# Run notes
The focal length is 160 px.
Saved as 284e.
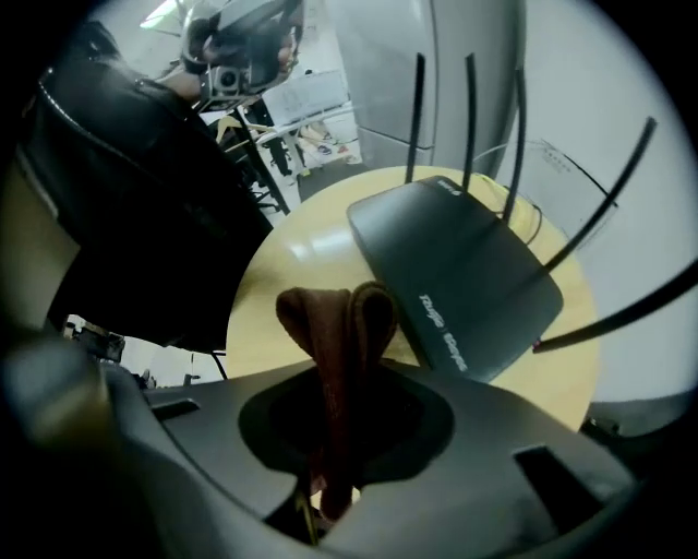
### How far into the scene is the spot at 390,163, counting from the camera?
0.64 m

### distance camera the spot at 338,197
0.28 m

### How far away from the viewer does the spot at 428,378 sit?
0.06 m

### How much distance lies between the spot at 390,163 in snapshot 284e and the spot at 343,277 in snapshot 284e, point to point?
0.69 m

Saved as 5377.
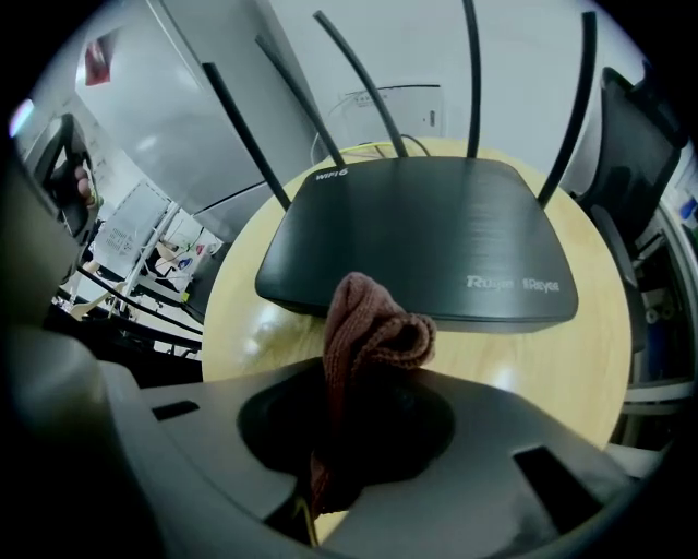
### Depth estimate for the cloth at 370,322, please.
0.08 m

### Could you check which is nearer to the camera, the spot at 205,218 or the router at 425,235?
The router at 425,235

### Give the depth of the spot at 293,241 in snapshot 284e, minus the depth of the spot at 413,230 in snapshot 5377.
0.14 m

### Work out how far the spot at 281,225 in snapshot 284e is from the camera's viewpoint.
0.27 m

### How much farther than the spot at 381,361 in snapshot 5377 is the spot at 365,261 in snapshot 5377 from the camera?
0.03 m

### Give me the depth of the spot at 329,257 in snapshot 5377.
0.12 m

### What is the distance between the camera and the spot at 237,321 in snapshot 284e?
0.20 m

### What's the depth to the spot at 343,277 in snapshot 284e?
0.20 m

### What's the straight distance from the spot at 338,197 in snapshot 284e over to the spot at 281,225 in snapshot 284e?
0.11 m

